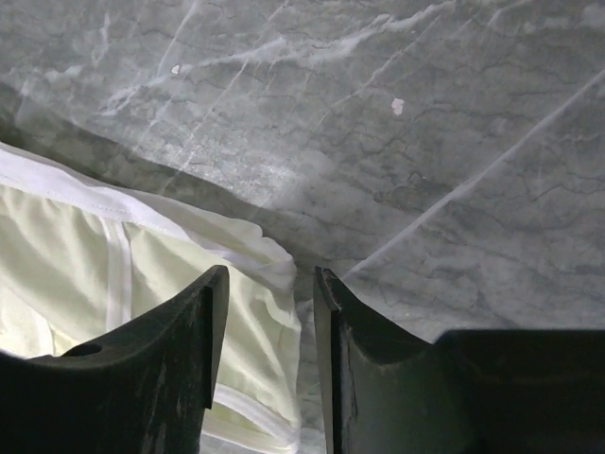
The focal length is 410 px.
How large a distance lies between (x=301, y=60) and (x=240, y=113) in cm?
2.8

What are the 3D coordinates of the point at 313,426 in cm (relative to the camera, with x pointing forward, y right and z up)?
(19.8, 0.5, -9.6)

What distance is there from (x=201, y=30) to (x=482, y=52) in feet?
0.294

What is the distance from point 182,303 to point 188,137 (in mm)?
73

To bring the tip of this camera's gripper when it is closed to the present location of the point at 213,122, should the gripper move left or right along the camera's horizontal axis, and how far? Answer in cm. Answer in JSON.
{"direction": "left", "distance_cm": 2.2}

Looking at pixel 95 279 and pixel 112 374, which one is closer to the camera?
pixel 112 374

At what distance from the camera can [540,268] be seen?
0.455ft

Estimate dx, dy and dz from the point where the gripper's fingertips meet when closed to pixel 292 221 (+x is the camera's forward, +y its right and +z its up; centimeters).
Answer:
(0.8, 0.7, 2.0)

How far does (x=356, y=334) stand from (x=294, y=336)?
8.8 cm

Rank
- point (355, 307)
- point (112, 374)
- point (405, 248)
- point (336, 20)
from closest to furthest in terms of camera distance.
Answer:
1. point (112, 374)
2. point (355, 307)
3. point (336, 20)
4. point (405, 248)

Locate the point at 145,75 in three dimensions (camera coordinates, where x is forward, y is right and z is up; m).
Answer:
(0.149, -0.058, 0.056)

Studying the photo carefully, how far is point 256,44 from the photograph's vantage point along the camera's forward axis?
5.30 inches

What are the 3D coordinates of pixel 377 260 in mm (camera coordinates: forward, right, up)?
(154, 28, -12)

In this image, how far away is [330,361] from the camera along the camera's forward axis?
0.317ft

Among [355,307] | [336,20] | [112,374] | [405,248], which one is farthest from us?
[405,248]

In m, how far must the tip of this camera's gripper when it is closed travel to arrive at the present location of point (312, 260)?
0.020

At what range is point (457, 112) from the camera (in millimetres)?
127

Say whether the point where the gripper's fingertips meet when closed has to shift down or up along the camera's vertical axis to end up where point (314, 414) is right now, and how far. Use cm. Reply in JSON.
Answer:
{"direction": "down", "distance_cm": 7.1}

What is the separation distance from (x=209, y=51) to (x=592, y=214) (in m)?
0.134

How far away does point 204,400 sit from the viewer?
11.7 centimetres

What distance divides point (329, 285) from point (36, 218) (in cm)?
12.3

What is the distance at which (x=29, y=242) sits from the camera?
0.161 m

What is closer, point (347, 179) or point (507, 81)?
point (507, 81)

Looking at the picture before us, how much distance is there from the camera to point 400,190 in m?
0.141

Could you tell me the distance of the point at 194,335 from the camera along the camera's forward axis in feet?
0.338

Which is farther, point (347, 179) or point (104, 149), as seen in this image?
point (104, 149)

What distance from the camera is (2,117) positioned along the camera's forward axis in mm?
175
